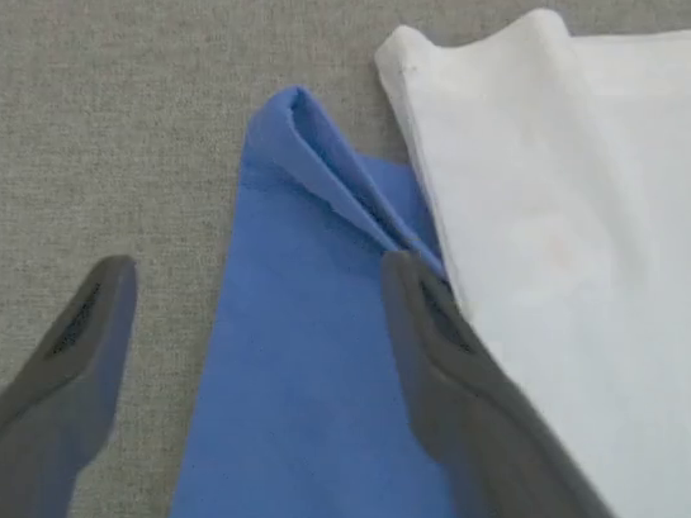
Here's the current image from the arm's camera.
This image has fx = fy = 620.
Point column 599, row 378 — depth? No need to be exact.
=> 8in
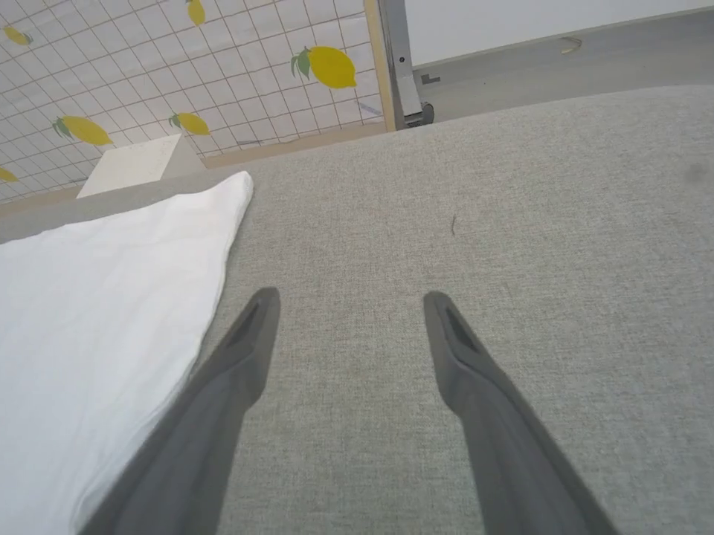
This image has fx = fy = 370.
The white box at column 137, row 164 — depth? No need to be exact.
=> 32in
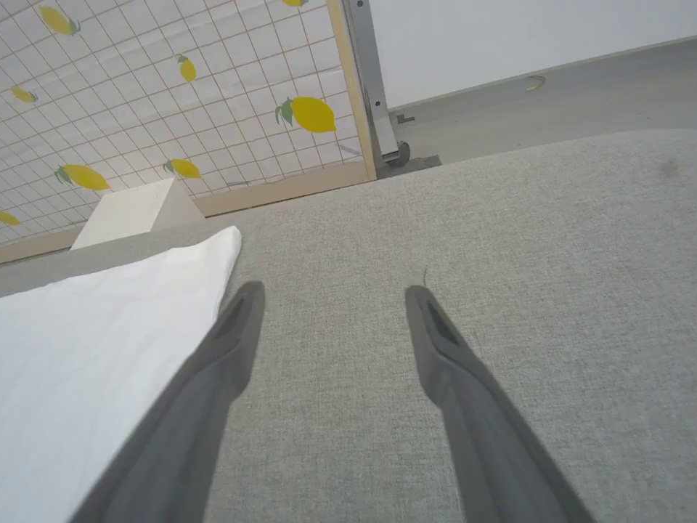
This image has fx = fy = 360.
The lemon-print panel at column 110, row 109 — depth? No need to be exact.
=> 29in
